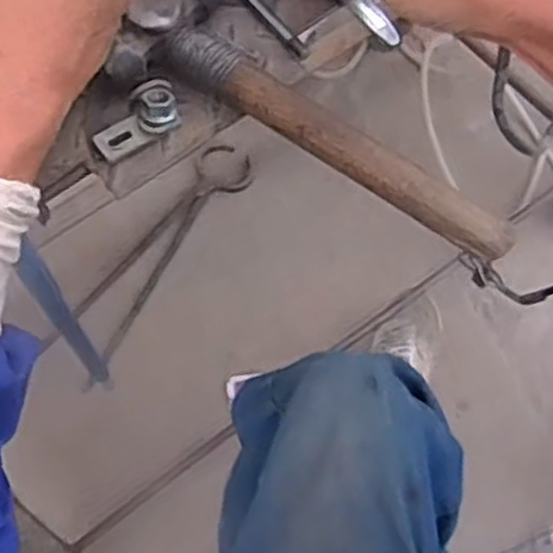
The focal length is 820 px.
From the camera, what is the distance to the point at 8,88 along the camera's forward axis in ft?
1.12

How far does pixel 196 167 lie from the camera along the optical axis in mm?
1438

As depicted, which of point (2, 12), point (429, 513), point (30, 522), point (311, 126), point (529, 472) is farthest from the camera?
point (529, 472)

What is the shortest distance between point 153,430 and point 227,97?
0.80 meters

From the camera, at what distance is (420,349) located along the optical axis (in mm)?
1143

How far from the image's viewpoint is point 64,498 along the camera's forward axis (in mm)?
1203

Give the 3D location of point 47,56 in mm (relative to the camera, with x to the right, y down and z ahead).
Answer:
(-98, -94, 354)

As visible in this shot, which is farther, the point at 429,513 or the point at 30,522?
the point at 30,522

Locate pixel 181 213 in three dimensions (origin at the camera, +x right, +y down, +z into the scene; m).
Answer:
(-0.160, -0.107, 1.408)

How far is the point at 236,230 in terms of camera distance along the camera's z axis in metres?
1.40

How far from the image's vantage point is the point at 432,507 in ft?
2.05

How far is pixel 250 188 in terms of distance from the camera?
1414 mm

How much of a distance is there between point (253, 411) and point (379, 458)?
14.3cm

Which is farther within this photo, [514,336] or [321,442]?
[514,336]

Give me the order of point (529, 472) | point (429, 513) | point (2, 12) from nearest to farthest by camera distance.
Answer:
point (2, 12) < point (429, 513) < point (529, 472)

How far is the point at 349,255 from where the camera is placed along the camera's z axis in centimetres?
135.7

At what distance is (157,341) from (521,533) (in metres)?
0.65

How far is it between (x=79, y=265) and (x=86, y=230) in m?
0.05

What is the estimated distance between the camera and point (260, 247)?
1389mm

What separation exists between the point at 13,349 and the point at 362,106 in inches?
47.54

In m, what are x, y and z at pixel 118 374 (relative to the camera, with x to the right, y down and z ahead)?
(-0.244, 0.152, 1.299)

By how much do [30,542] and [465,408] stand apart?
2.266 feet

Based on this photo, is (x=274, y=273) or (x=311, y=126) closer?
(x=311, y=126)
